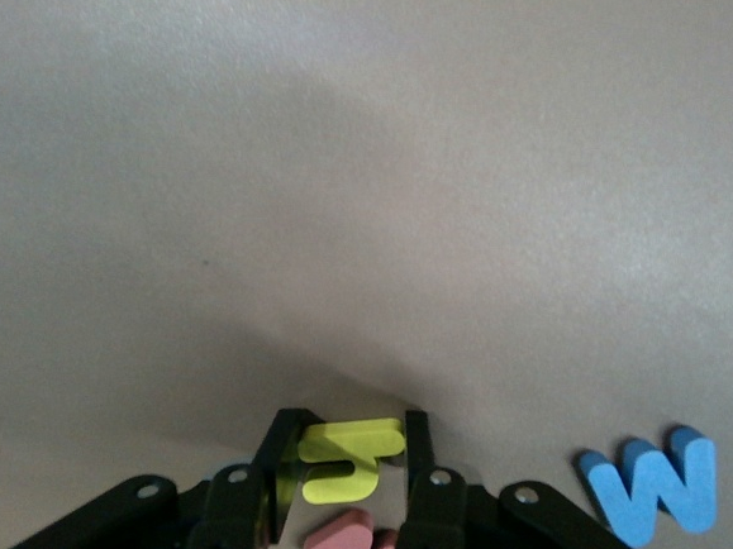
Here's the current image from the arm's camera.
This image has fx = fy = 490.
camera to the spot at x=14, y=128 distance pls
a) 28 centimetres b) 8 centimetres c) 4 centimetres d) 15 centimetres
d
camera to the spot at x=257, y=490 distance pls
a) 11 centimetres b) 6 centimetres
a
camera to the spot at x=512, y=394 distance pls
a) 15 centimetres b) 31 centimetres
a
